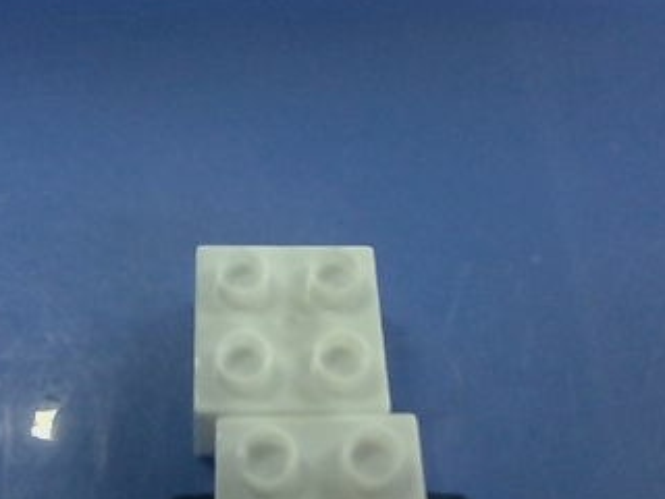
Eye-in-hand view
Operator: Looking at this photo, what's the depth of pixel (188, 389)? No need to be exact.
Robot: Looks like 18 cm.
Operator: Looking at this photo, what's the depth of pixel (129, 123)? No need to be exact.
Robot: Looks like 21 cm.
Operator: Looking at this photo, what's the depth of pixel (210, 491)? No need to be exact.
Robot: Looks like 17 cm.
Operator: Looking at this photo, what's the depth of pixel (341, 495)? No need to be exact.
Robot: Looks like 15 cm.
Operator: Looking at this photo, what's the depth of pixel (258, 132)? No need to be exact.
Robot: Looks like 21 cm.
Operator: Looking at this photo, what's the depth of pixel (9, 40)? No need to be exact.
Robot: Looks like 22 cm.
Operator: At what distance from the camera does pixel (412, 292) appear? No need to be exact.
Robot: 19 cm or so.
